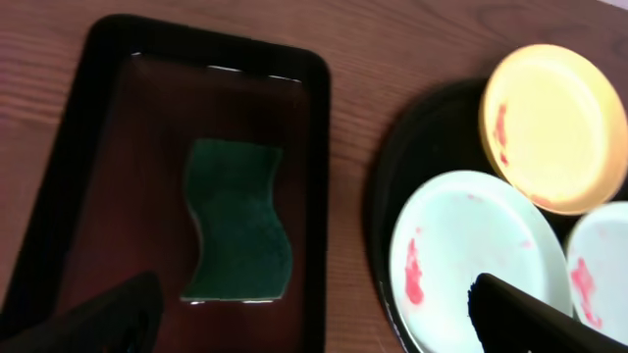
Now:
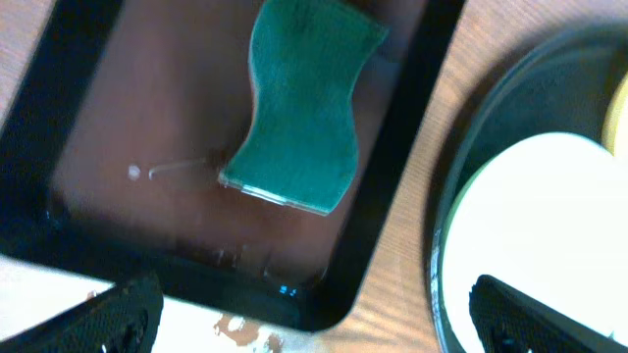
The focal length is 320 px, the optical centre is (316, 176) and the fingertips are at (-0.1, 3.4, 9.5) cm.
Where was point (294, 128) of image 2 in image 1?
[233, 243]
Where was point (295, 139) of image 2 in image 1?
[236, 251]
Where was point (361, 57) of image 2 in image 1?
[268, 173]
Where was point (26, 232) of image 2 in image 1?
out of view
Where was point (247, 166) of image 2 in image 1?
[203, 284]
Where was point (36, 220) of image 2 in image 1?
out of view
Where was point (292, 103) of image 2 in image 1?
[226, 224]
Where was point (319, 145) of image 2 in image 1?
[256, 247]
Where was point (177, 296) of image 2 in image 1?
out of view
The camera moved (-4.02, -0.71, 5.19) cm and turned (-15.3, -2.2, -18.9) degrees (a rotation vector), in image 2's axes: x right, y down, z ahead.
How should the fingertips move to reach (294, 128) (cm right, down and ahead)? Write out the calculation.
Same point in image 1: (233, 243)
Lens distortion: small
Corrected for the turn = (233, 243) rotated by (15.3, 2.2, 18.9) degrees = (244, 130)
Parallax in x = 244 − 294 = -50 px
Pixels from centre = 244 − 316 = -72 px
Depth = (focal length × move right − pixels from centre × move ahead) / parallax = (320 × (-4.02) − (-72) × 5.19) / (-50) = (-1286.4 − (-373.68)) / (-50) = -912.72 / (-50) = 18.3 cm
Right of the camera = (x − centre x) × depth / focal length = (294 − 316) × 18.3 / 320 = -1.3 cm
Down from the camera = (y − centre y) × depth / focal length = (128 − 176) × 18.3 / 320 = -2.7 cm
From the fingertips = (right, down, depth) − fingertips = (-1.3, -2.7, 18.3) − (-0.1, 3.4, 9.5) = (-1.2, -6.1, 8.8) cm
Between the fingers? no
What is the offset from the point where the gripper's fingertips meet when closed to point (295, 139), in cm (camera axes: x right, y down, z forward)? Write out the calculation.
Same point in image 1: (236, 251)
Lens distortion: small
Corrected for the turn = (236, 251) rotated by (15.3, 2.2, 18.9) degrees = (244, 138)
Parallax in x = 244 − 295 = -51 px
Pixels from centre = 244 − 316 = -72 px
Depth = (focal length × move right − pixels from centre × move ahead) / parallax = (320 × (-4.02) − (-72) × 5.19) / (-51) = (-1286.4 − (-373.68)) / (-51) = -912.72 / (-51) = 17.9 cm
Right of the camera = (x − centre x) × depth / focal length = (295 − 316) × 17.9 / 320 = -1.2 cm
Down from the camera = (y − centre y) × depth / focal length = (139 − 176) × 17.9 / 320 = -2.1 cm
From the fingertips = (right, down, depth) − fingertips = (-1.2, -2.1, 17.9) − (-0.1, 3.4, 9.5) = (-1.1, -5.5, 8.4) cm
Between the fingers? no
